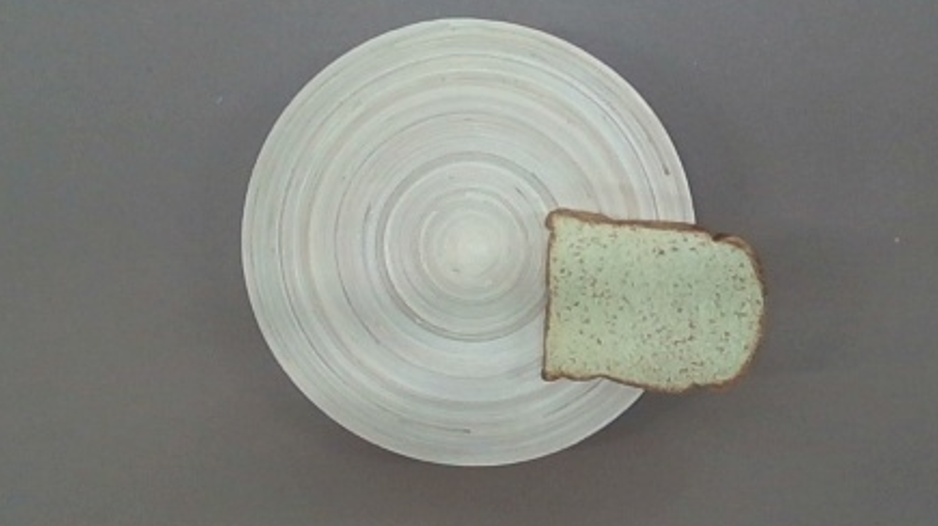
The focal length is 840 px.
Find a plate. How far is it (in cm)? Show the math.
Location: (412, 175)
Edge pixels: (395, 451), (523, 26)
Size in the image = √((523 − 395)² + (451 − 26)²) = 444 px
True size ≈ 29.7 cm
Distance = focal length × true size / size in the image = 840 × 29.7 / 444 = 56.2 cm
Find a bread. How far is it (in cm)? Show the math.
Location: (656, 305)
Edge pixels: (549, 294), (762, 316)
Size in the image = √((762 − 549)² + (316 − 294)²) = 214 px
True size ≈ 13.6 cm
Distance = focal length × true size / size in the image = 840 × 13.6 / 214 = 53.4 cm
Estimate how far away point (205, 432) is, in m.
0.614
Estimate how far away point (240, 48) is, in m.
0.556
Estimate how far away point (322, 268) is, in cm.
56.7
